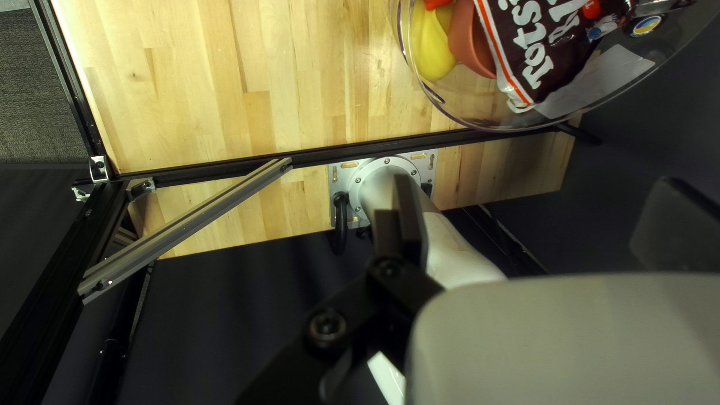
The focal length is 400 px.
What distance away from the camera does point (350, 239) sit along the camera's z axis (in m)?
0.715

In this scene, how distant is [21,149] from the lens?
133.6cm

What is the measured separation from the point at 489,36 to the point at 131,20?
398mm

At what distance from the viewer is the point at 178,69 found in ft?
1.641

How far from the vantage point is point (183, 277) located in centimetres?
90.5

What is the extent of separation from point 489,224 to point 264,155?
620 millimetres

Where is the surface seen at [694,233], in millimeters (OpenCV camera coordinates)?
(99, 10, 117)

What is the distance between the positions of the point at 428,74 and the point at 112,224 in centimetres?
40.0

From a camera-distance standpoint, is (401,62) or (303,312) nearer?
(401,62)

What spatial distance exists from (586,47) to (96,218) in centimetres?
53.7

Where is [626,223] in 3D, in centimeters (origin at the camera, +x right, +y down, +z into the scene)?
(9.9, 0.9, 14.6)

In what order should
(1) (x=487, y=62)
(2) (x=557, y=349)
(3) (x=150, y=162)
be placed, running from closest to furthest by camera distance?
(2) (x=557, y=349) → (1) (x=487, y=62) → (3) (x=150, y=162)

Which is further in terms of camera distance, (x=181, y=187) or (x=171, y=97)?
(x=181, y=187)

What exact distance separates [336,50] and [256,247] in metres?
0.600

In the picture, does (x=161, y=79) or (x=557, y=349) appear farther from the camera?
(x=161, y=79)

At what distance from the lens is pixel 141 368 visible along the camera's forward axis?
2.330 feet

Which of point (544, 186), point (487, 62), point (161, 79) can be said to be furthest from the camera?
point (544, 186)

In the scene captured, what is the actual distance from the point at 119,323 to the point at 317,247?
43.8 centimetres

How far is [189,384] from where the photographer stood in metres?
0.684

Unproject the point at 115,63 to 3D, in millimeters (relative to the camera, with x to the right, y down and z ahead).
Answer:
(-290, -164, 478)

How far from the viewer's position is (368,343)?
0.328ft

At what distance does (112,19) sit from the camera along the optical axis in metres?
0.455

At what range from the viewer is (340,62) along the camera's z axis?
551 mm
